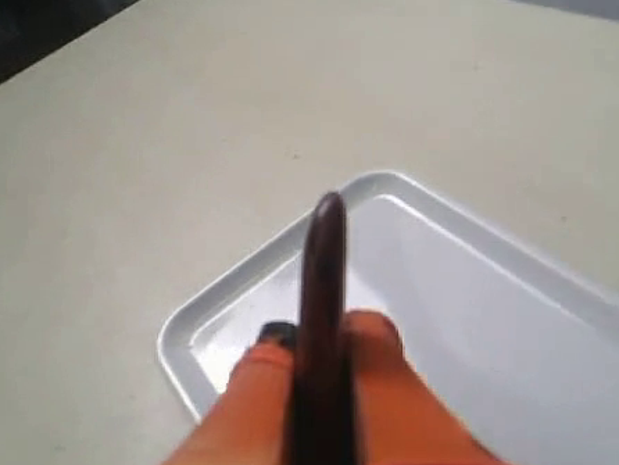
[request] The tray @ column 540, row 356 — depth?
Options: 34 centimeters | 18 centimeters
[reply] 34 centimeters
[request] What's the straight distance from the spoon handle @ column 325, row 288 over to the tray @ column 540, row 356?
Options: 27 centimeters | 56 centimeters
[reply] 27 centimeters
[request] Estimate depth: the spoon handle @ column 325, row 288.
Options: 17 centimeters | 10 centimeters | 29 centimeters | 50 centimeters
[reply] 10 centimeters
